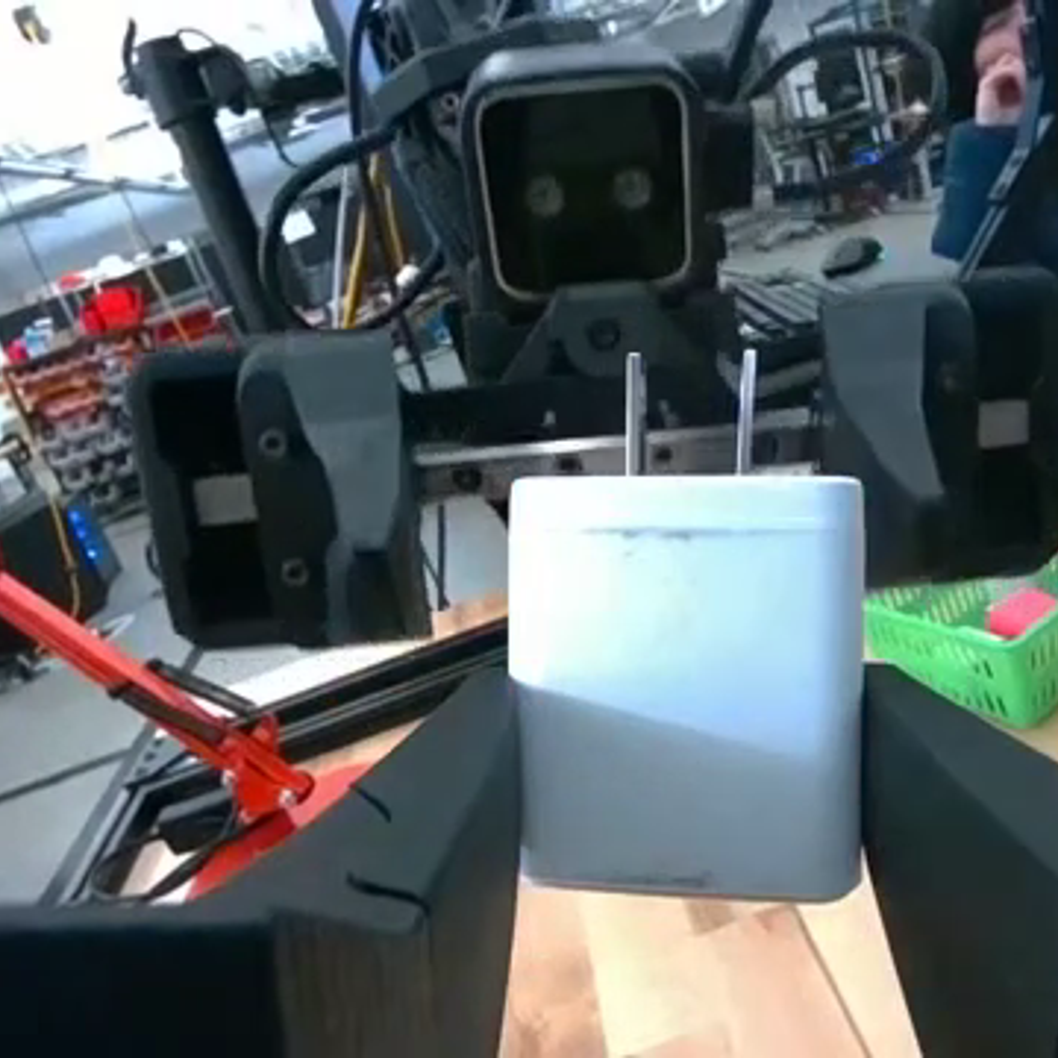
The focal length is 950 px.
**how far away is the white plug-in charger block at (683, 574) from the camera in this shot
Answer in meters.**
0.096 m.

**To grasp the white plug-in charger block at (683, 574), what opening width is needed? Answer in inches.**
1.4 in.

